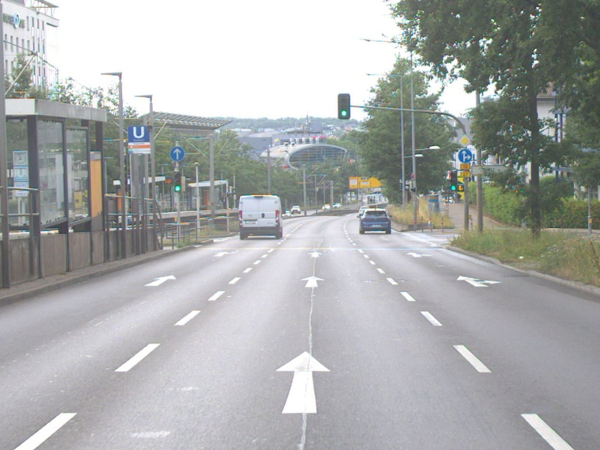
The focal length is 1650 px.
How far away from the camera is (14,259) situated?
27933 mm

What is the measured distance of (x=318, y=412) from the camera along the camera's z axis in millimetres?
12043

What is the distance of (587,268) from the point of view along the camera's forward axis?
32533 millimetres

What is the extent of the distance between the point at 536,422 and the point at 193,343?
7028 millimetres

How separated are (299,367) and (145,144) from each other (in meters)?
38.4

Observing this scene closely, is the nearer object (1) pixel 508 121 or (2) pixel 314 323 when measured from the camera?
(2) pixel 314 323

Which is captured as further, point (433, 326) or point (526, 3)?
point (526, 3)

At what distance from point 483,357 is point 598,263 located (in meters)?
17.6

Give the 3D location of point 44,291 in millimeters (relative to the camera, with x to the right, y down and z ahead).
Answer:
(-4227, 1087, 27376)

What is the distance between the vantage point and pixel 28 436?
36.0 feet

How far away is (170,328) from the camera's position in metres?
20.3

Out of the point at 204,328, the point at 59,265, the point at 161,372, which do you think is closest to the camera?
the point at 161,372

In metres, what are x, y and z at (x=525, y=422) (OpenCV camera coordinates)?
(1.59, 1.38, 11.57)

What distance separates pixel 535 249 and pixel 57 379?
3251cm

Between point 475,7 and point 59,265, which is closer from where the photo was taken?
point 59,265

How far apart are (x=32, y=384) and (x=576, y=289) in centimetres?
1713

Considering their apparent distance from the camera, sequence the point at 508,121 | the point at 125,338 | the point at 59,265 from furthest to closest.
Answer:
the point at 508,121 > the point at 59,265 > the point at 125,338

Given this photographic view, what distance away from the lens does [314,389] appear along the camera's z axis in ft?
44.6

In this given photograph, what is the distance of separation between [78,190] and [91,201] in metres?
4.17

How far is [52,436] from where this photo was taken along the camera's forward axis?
11.0 m

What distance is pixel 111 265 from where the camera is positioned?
125 feet

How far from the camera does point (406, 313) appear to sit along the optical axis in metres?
23.3

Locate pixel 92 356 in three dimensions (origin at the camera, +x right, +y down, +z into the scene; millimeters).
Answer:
(-2074, 1301, 16534)
